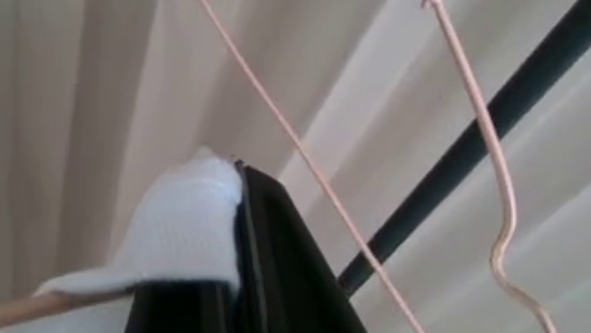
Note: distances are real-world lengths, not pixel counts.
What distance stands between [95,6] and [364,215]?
19.33 inches

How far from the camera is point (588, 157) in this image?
2.626 feet

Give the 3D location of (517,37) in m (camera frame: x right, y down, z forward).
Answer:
(0.223, -0.132, 0.672)

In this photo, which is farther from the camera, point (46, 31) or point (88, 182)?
point (88, 182)

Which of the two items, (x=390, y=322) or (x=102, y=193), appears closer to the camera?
(x=102, y=193)

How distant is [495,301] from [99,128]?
0.747 m

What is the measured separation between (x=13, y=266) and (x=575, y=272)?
35.73 inches

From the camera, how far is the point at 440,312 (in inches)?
42.79

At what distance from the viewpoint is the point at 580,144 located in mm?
791

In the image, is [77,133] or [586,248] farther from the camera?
[586,248]

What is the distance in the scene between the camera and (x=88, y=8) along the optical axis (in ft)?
2.018

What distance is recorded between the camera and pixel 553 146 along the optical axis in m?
0.796

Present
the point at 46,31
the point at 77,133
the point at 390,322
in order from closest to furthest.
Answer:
the point at 46,31
the point at 77,133
the point at 390,322

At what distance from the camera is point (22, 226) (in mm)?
850

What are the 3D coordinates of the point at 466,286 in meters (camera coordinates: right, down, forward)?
(0.271, 0.196, 1.015)

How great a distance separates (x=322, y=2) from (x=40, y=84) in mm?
336

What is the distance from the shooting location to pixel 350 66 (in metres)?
0.629

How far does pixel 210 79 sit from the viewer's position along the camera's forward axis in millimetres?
697

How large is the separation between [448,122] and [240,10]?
0.958 ft

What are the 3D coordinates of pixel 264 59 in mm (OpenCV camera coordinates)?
(-37, -119, 669)

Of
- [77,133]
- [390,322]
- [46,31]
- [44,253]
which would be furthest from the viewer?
[390,322]

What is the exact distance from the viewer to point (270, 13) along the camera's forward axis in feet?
2.076

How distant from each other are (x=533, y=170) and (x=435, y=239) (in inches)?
7.06
